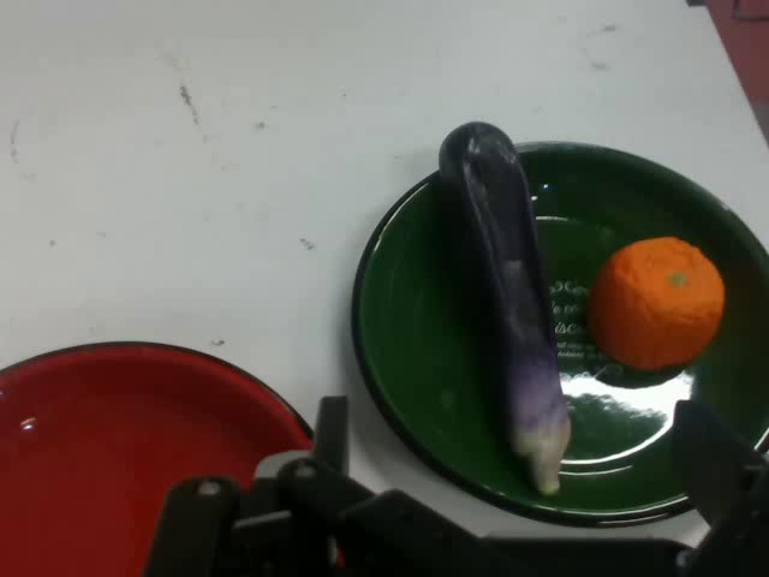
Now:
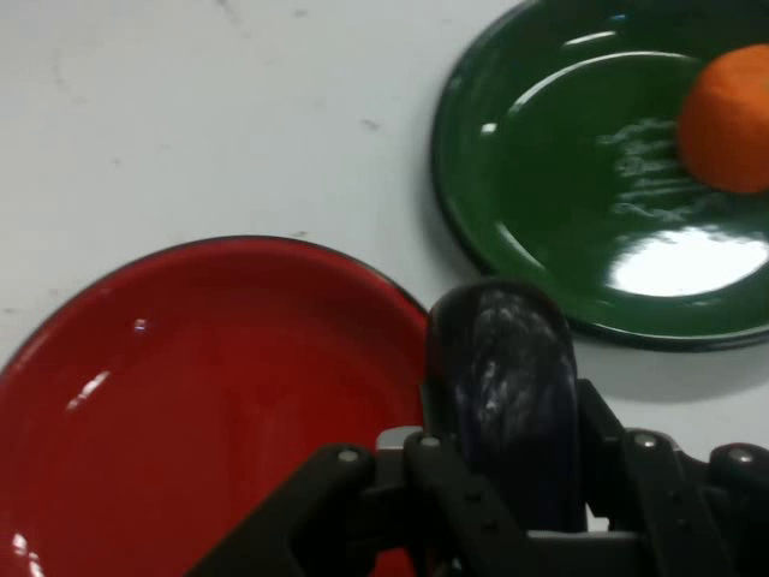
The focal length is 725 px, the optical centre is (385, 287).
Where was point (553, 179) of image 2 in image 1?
[467, 327]
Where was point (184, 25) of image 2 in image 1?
[145, 118]
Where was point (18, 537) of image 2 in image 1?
out of view
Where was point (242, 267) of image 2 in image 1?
[149, 374]
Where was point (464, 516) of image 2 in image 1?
on the gripper
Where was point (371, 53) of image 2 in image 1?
[319, 175]
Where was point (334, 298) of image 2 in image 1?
[236, 419]
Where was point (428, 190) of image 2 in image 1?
[350, 318]
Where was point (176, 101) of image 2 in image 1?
[122, 191]
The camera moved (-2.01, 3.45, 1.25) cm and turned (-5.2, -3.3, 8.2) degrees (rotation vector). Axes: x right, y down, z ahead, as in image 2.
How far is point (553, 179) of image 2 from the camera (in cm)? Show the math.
Match in image 1: (467, 327)
Lens distortion: small
Corrected for the turn = (467, 327) rotated by (5.2, 3.3, -8.2) degrees = (510, 246)
Parallax in y = 246 - 179 = 67 px
Pixels from centre = 246 - 287 = -41 px
Depth = (focal length * move down - pixels from centre * move ahead) / parallax = (725 * 3.45 - (-41) * 1.25) / 67 = (2501.25 - (-51.25)) / 67 = 2552.5 / 67 = 38.1 cm
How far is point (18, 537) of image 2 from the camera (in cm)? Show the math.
Match in image 1: out of view, so can't triangulate
Depth: about 32.8 cm
